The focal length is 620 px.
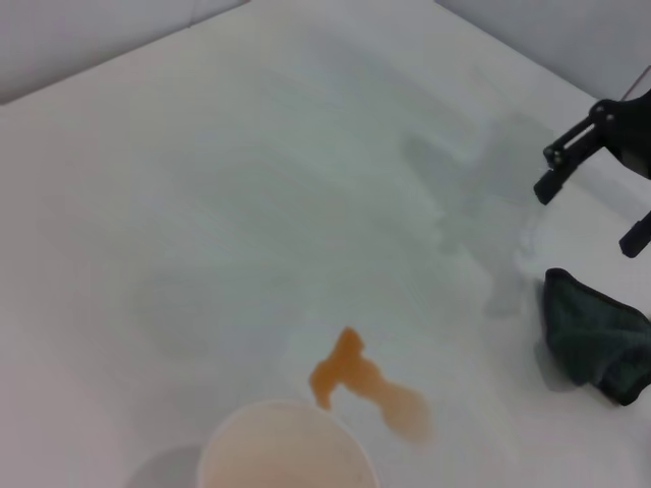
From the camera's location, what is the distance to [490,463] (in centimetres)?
37.7

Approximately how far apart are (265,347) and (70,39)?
0.892 feet

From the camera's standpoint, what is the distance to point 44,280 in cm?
34.7

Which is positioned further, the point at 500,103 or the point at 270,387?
the point at 500,103

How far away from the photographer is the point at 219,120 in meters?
0.498

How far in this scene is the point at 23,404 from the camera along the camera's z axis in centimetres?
30.0

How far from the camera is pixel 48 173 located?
39.8 cm

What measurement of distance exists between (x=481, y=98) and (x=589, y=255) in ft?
0.745

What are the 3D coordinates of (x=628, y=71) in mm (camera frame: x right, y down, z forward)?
(381, -216, 771)

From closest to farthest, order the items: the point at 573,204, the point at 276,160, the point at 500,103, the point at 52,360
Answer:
the point at 52,360
the point at 276,160
the point at 573,204
the point at 500,103

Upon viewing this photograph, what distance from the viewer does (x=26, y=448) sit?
28.7cm

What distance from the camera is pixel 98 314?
34.6 cm

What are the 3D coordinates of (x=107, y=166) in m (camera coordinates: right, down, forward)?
(-0.143, -0.055, 0.421)

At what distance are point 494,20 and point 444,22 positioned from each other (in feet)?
0.235

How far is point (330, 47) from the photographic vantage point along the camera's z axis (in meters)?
0.644

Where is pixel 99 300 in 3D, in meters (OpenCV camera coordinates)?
(-0.124, 0.030, 0.351)

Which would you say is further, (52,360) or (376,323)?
(376,323)

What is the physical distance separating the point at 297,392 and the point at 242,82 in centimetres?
29.9

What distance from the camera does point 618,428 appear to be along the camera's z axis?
436 mm

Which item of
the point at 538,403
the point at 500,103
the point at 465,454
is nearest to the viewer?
the point at 465,454

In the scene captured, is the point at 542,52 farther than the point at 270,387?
Yes

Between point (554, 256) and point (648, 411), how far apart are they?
146mm

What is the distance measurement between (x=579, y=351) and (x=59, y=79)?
0.428 metres
